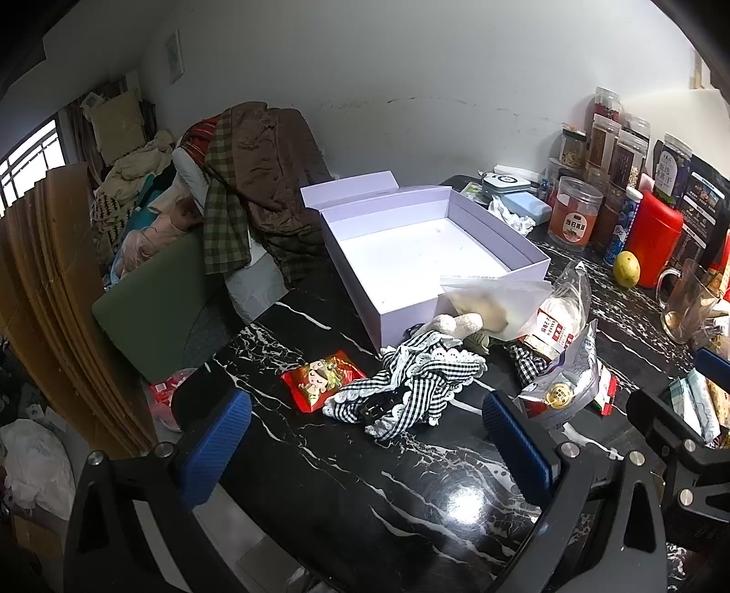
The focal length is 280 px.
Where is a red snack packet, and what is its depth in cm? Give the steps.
Position in the image: (318, 379)
Opposite edges: (292, 395), (351, 362)
Size in pixels = √((351 - 292)² + (395 - 362)²) = 68 px
True size ≈ 5.7 cm
Distance = focal length · true size / size in pixels = 280 · 5.7 / 68 = 23.5 cm
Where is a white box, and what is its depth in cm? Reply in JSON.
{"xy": [391, 239], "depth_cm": 40.8}
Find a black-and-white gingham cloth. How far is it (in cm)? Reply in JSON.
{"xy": [427, 363], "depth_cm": 19.8}
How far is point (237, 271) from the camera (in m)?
0.727
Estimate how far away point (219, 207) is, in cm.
62.6
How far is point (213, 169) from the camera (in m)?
0.583
